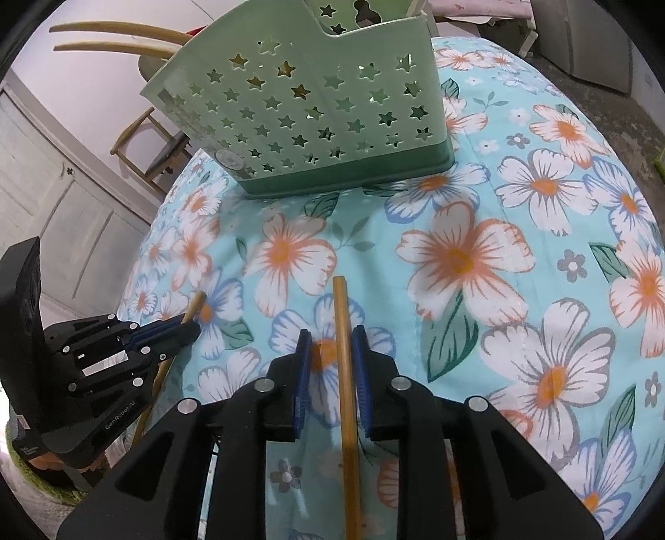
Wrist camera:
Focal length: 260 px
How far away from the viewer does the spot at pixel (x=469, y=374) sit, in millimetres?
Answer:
88
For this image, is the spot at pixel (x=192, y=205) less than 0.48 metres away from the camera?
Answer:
yes
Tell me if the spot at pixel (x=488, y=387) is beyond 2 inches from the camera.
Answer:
yes
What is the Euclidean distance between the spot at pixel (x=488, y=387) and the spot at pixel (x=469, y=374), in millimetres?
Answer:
11
